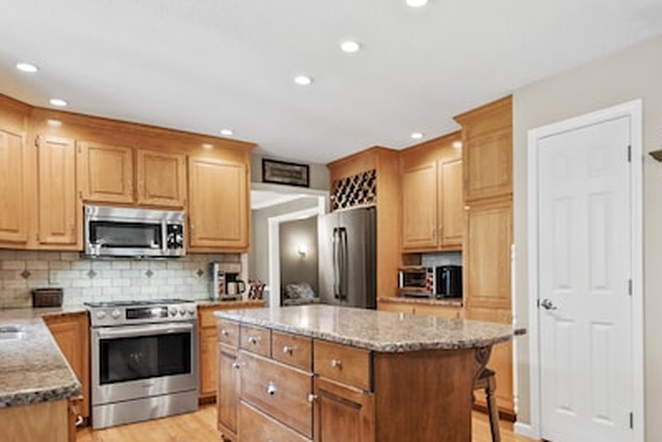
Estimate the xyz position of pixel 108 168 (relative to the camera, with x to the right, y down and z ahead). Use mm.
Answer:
(-1835, -423, 4511)

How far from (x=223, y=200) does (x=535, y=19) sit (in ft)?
10.9

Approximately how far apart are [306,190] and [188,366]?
2.38m

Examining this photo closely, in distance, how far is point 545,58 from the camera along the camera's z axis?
2.92 metres

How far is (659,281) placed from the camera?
2.47 metres

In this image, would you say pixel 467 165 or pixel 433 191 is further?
pixel 433 191

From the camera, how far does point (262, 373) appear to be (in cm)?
275

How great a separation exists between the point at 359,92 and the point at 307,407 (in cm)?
229

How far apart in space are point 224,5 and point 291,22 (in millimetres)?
332

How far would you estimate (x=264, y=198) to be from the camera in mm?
8497

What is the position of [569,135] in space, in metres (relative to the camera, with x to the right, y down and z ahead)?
(1.56, -0.56, 3.02)

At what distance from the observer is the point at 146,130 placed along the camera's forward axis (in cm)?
464

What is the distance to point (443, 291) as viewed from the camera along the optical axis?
4.41m

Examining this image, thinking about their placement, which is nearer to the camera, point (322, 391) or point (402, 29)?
point (322, 391)

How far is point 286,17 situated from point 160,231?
8.61 feet

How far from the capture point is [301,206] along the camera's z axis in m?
8.02

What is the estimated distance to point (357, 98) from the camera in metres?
3.78

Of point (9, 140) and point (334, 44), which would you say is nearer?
point (334, 44)

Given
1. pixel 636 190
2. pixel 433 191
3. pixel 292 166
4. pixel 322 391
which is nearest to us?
pixel 322 391

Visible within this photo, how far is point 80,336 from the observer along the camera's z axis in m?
4.01

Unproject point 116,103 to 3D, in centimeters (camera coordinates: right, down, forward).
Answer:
(-159, -87, 409)

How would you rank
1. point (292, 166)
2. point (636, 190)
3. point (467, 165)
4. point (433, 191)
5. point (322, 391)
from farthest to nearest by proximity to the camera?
point (292, 166) → point (433, 191) → point (467, 165) → point (636, 190) → point (322, 391)

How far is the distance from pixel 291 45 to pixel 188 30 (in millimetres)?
543
